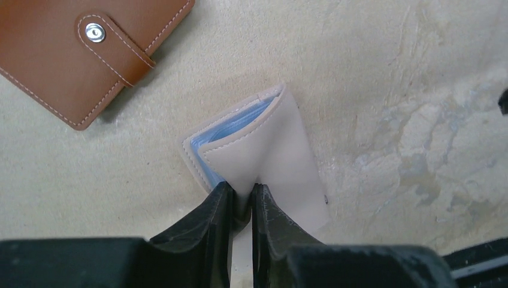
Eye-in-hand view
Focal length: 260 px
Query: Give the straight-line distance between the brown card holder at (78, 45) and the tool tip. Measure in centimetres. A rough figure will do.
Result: 12
